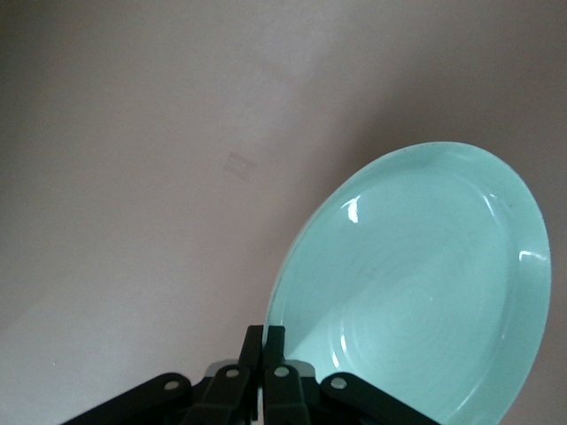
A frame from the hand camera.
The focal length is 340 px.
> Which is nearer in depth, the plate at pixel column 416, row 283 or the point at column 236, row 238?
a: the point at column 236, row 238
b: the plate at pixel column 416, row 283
b
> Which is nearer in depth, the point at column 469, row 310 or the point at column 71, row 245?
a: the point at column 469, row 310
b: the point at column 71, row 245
a
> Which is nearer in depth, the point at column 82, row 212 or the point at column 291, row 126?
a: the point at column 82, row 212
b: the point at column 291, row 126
b
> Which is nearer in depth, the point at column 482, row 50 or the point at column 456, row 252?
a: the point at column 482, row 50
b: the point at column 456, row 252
b
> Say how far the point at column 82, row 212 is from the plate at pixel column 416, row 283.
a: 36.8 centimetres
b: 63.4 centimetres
a
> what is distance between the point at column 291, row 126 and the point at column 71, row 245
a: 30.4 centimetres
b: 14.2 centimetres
a
